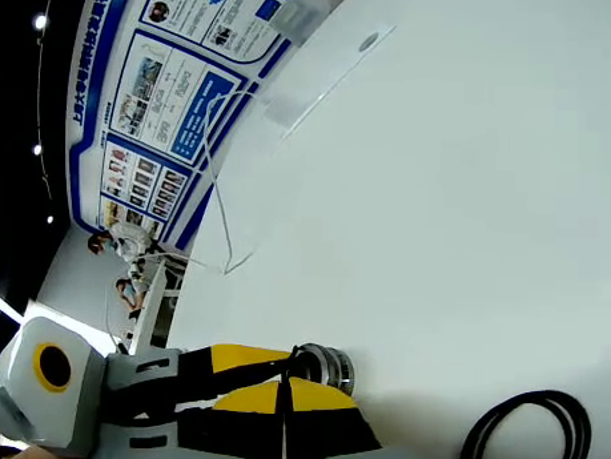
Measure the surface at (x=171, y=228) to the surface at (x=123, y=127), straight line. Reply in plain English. Just about 164 centimeters.
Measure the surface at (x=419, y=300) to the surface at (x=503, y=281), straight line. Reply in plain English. Just about 4 centimeters.
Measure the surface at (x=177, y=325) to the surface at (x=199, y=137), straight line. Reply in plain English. Just about 228 centimeters.
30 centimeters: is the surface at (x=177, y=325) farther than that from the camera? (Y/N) Y
